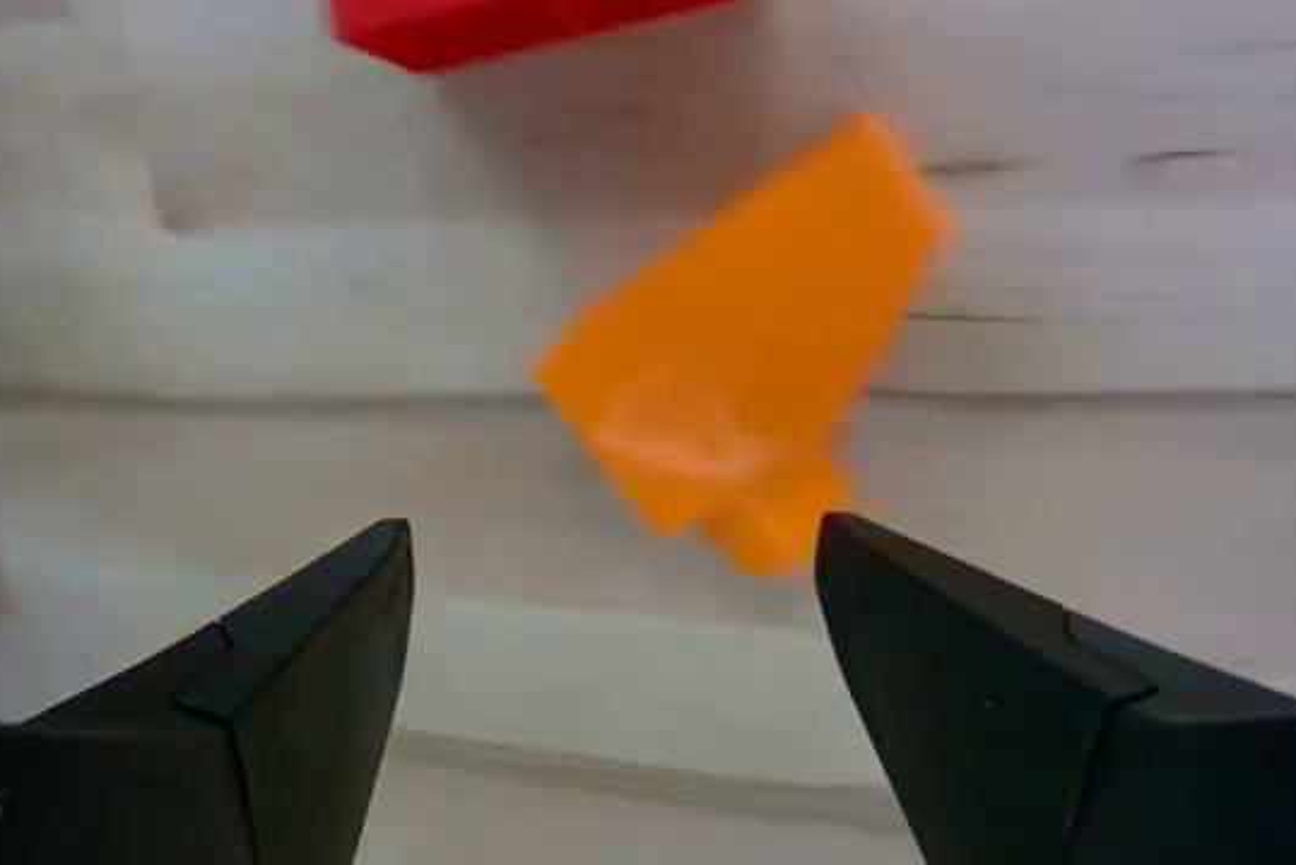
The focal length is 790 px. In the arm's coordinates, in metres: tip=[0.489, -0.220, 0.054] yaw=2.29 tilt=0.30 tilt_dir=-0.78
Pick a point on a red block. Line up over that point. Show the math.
Red block: pixel (429, 34)
Spot straight below the gripper: (663, 487)
Offset right in the image ≈ -0.041 m
Offset up in the image ≈ 0.070 m
Image right, in the arm's axes = (cos(yaw), sin(yaw)) = (cos(2.29), sin(2.29)) = (-0.659, 0.752)
Image up, in the arm's axes = (-sin(yaw), cos(yaw)) = (-0.752, -0.659)
Move = offset right * image right + offset up * image up = -0.041 * (-0.659, 0.752) + 0.070 * (-0.752, -0.659) = (-0.026, -0.077) m
Goal = tip + move = (0.489, -0.220) + (-0.026, -0.077) = (0.463, -0.297) m
Length of the move = sqrt((-0.026)^2 + (-0.077)^2) = 0.081 m
Already lined up (within 0.02 m)? 0.081 >= 0.02, so no
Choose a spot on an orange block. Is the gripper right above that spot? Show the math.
Orange block: pixel (702, 374)
Spot straight below the gripper: (663, 487)
Offset right in the image ≈ 0.006 m
Offset up in the image ≈ 0.020 m
Image right, in the arm's axes = (cos(yaw), sin(yaw)) = (cos(2.29), sin(2.29)) = (-0.659, 0.752)
Image up, in the arm's axes = (-sin(yaw), cos(yaw)) = (-0.752, -0.659)
Move = offset right * image right + offset up * image up = 0.006 * (-0.659, 0.752) + 0.020 * (-0.752, -0.659) = (-0.019, -0.009) m
Goal = tip + move = (0.489, -0.220) + (-0.019, -0.009) = (0.470, -0.229) m
Length of the move = sqrt((-0.019)^2 + (-0.009)^2) = 0.021 m
Lined up (within 0.02 m)? 0.021 >= 0.02, so no
